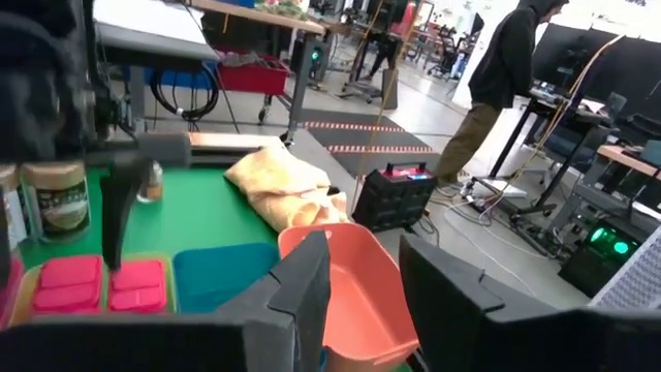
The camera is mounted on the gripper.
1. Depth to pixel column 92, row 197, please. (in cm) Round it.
53
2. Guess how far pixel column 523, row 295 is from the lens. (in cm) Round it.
6
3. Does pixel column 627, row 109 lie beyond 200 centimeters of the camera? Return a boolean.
true
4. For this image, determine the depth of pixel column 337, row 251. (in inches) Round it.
20
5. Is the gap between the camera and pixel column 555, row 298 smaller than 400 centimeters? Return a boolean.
true
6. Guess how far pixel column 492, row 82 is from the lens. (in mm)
2365
